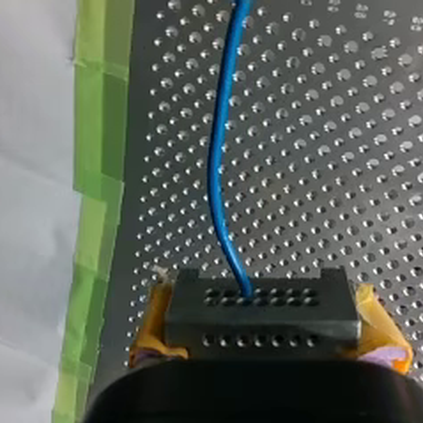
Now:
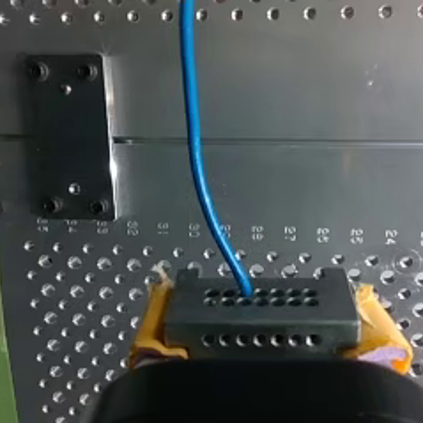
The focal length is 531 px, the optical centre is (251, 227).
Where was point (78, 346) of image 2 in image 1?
[187, 88]
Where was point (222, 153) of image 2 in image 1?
out of view
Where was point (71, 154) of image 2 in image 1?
out of view
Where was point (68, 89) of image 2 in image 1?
out of view
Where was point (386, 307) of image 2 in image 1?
out of view
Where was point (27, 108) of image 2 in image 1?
out of view
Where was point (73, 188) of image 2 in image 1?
out of view
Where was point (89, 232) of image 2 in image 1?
out of view
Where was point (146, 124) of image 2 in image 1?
out of view
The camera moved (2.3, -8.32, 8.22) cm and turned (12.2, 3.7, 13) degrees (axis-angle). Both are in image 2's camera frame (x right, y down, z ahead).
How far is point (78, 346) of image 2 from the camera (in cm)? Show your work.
Match in image 1: (187, 88)
Lens distortion: small
Without the rotation = (187, 88) rotated by (-12.2, -3.7, -13) degrees = (138, 224)
Parallax in y = 224 − 346 = -122 px
Pixels from centre = 224 − 227 = -3 px
Depth = (focal length × move down − pixels from centre × move ahead) / parallax = (531 × (-8.32) − (-3) × 8.22) / (-122) = (-4417.92 − (-24.66)) / (-122) = -4393.26 / (-122) = 36.0 cm
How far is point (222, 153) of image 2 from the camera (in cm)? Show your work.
Match in image 1: out of view, so can't triangulate
Depth by eye ≈ 31.6 cm
